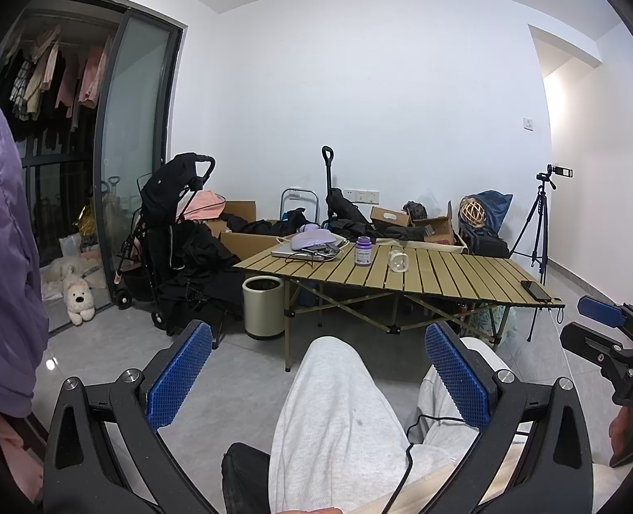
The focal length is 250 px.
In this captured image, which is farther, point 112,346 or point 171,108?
point 171,108

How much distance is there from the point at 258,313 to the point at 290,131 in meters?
1.345

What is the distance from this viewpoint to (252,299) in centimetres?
117.6

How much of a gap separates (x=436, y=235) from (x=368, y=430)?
1214mm

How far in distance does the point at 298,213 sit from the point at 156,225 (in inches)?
31.63

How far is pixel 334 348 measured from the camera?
0.425 metres

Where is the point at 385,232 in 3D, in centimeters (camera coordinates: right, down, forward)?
(35.6, -12.4, 127.6)

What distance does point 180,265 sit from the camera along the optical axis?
3.886ft

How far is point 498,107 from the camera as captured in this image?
1251mm

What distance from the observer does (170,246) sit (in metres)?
1.157

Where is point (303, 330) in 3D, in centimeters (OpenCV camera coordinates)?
(-7.3, 40.2, 134.0)

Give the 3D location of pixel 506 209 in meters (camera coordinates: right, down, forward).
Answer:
(1.211, -0.290, 1.265)

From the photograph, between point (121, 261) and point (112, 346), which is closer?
point (112, 346)

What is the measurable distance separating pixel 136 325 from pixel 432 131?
2291mm

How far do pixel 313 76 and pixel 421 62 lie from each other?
0.832 meters

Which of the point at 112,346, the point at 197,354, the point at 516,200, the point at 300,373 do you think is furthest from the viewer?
the point at 516,200

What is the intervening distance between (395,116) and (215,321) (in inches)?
68.10

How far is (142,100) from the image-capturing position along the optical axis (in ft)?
4.371

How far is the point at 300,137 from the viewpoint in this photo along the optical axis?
1.742 metres

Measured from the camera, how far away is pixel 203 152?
198.3 cm

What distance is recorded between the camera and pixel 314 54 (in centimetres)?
151.6

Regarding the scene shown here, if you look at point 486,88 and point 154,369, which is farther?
point 486,88

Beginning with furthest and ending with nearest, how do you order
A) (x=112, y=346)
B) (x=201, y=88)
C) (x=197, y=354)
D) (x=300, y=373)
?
(x=201, y=88) > (x=112, y=346) > (x=300, y=373) > (x=197, y=354)
